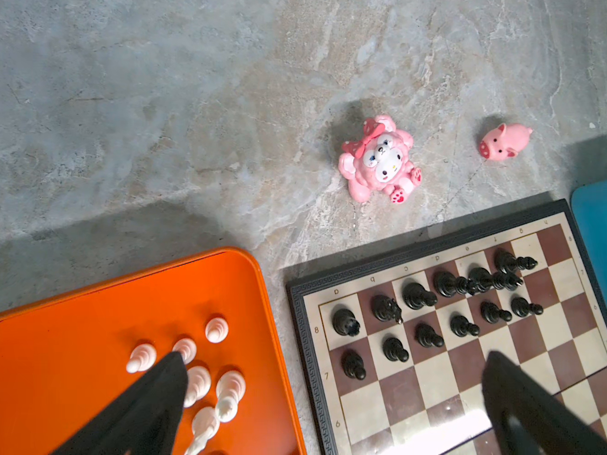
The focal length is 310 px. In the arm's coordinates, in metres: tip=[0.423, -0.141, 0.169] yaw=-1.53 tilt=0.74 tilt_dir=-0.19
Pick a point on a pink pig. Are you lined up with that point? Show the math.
Pink pig: at (503, 143)
Going straight down, the gripper lands at: (291, 311)
Error right in the picture ≈ 0.197 m
Error up in the picture ≈ 0.137 m
Picture right, in the arm's axes = (cos(yaw), sin(yaw)) = (cos(-1.53), sin(-1.53)) = (0.041, -0.999)
Picture up, in the arm's axes = (-sin(yaw), cos(yaw)) = (0.999, 0.041)
Move = error right · picture right + error up · picture up = 0.197 · (0.041, -0.999) + 0.137 · (0.999, 0.041) = (0.145, -0.191) m
Target = tip + move = (0.423, -0.141) + (0.145, -0.191) = (0.568, -0.332) m
Length of the move = √(0.145² + (-0.191)²) = 0.240 m
Lined up (within 0.02 m)? 0.240 ≥ 0.02, so no
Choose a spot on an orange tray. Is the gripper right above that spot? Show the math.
Orange tray: at (6, 381)
Going straight down, the gripper lands at: (291, 311)
Error right in the picture ≈ -0.178 m
Error up in the picture ≈ -0.036 m
Picture right, in the arm's axes = (cos(yaw), sin(yaw)) = (cos(-1.53), sin(-1.53)) = (0.041, -0.999)
Picture up, in the arm's axes = (-sin(yaw), cos(yaw)) = (0.999, 0.041)
Move = error right · picture right + error up · picture up = -0.178 · (0.041, -0.999) + (-0.036) · (0.999, 0.041) = (-0.043, 0.176) m
Target = tip + move = (0.423, -0.141) + (-0.043, 0.176) = (0.380, 0.035) m
Length of the move = √((-0.043)² + 0.176²) = 0.181 m
Lined up (within 0.02 m)? 0.181 ≥ 0.02, so no
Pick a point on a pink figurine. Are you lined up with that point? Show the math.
Pink figurine: at (375, 164)
Going straight down, the gripper lands at: (291, 311)
Error right in the picture ≈ 0.060 m
Error up in the picture ≈ 0.103 m
Picture right, in the arm's axes = (cos(yaw), sin(yaw)) = (cos(-1.53), sin(-1.53)) = (0.041, -0.999)
Picture up, in the arm's axes = (-sin(yaw), cos(yaw)) = (0.999, 0.041)
Move = error right · picture right + error up · picture up = 0.060 · (0.041, -0.999) + 0.103 · (0.999, 0.041) = (0.105, -0.056) m
Target = tip + move = (0.423, -0.141) + (0.105, -0.056) = (0.528, -0.197) m
Length of the move = √(0.105² + (-0.056)²) = 0.119 m
Lined up (within 0.02 m)? 0.119 ≥ 0.02, so no
